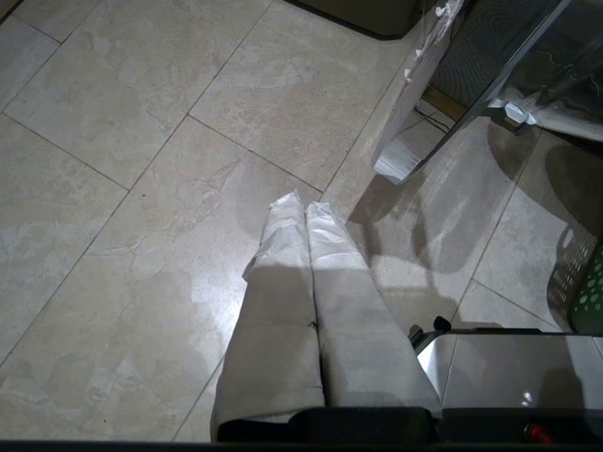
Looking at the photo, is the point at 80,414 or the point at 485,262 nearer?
the point at 80,414

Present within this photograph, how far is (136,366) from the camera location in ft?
2.309

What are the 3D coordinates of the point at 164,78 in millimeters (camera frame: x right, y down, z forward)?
(-298, -321, 866)

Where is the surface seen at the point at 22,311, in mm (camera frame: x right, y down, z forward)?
(-515, 158, 703)

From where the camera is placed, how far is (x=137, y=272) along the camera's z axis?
2.456 ft

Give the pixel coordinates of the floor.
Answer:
[115,188]

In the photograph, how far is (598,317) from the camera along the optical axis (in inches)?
29.37

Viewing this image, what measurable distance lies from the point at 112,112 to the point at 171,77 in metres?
0.147

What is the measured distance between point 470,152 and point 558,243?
9.99 inches

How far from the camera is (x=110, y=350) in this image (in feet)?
2.312

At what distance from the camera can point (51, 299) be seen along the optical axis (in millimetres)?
715

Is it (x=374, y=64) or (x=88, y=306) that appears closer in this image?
(x=88, y=306)

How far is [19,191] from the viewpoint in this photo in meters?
0.761

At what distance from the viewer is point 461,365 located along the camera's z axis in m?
0.552

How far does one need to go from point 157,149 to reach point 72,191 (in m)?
0.187

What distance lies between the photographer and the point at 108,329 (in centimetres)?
71.4

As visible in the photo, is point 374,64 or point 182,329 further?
point 374,64

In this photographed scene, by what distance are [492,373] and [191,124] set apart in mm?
695
